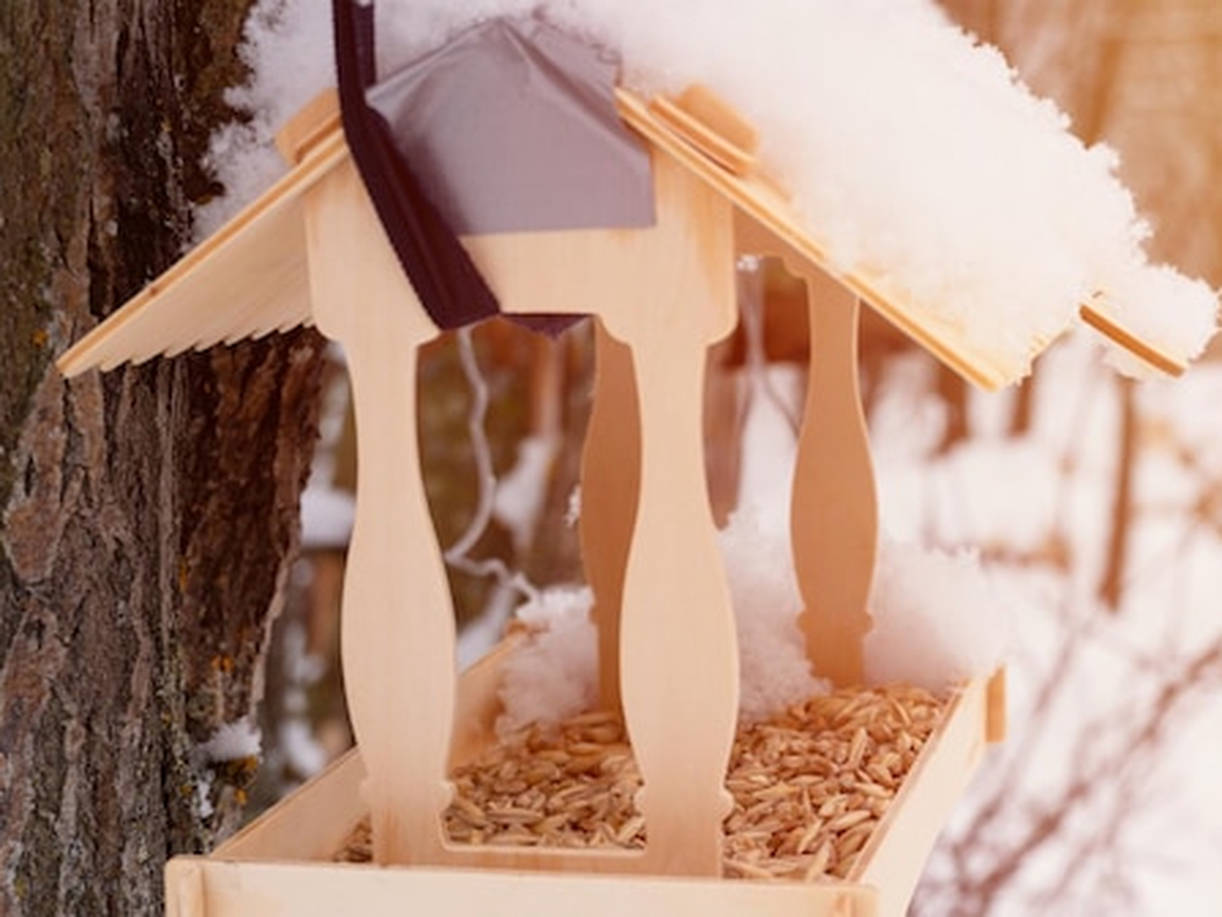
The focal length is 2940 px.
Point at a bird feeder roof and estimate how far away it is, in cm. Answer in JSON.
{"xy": [527, 184], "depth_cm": 76.9}
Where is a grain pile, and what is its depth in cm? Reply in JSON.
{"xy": [767, 784], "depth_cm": 91.0}
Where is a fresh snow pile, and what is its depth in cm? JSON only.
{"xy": [767, 637], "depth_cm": 103.4}
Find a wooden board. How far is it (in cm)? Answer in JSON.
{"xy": [560, 910], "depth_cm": 77.9}
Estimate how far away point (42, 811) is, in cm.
86.2
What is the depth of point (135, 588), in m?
0.89
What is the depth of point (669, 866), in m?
0.80
